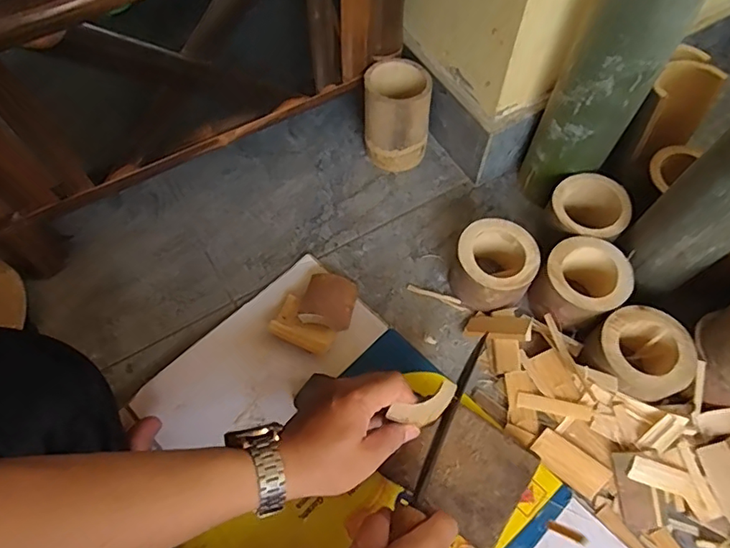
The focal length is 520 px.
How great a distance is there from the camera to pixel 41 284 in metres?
0.651

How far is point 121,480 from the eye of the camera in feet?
1.106

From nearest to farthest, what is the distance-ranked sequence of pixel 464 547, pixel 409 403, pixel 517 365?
pixel 409 403 < pixel 464 547 < pixel 517 365

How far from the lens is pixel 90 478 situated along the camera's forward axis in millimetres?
327

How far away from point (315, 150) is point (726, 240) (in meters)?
0.510

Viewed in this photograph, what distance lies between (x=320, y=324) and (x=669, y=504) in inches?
15.66

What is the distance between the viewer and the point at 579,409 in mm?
550

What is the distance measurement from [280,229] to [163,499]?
40.3cm

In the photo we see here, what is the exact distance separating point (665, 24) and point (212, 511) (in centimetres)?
55.9

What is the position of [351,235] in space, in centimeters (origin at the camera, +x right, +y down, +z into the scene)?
(-1.8, -5.0, 68.6)

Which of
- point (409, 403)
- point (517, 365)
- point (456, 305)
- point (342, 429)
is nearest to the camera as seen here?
point (342, 429)

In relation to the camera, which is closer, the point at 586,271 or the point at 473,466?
the point at 473,466

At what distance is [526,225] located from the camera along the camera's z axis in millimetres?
699

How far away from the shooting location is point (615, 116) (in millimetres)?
573

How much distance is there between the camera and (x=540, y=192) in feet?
2.244

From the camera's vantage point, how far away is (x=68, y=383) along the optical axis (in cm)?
38.2

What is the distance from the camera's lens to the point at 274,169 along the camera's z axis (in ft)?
2.430

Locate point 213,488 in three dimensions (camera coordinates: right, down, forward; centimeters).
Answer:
(-10.8, 15.3, 36.7)

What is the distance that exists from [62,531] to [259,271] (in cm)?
38.6

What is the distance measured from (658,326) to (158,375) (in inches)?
21.52

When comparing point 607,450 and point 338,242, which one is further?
point 338,242

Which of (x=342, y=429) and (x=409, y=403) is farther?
(x=409, y=403)

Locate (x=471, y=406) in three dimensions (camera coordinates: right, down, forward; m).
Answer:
(0.114, 0.141, 0.558)
